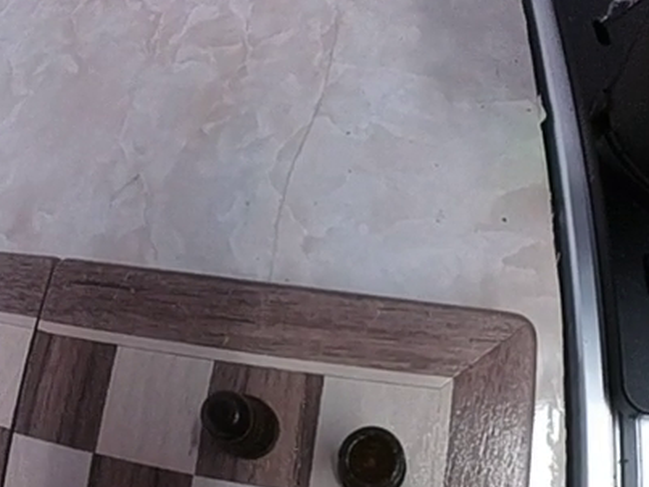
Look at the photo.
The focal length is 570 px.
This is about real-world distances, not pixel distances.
The Euclidean distance from the spot at pixel 223,42 to the spot at pixel 474,141 measures eleven centimetres.
The z-distance from the camera to the spot at pixel 223,42 is twenty-three centimetres.
Given the spot at pixel 351,310 and the spot at pixel 234,236, the farther one from the lens is the spot at pixel 234,236.
From the viewpoint of this photo, the spot at pixel 582,371 is sixteen centimetres away.
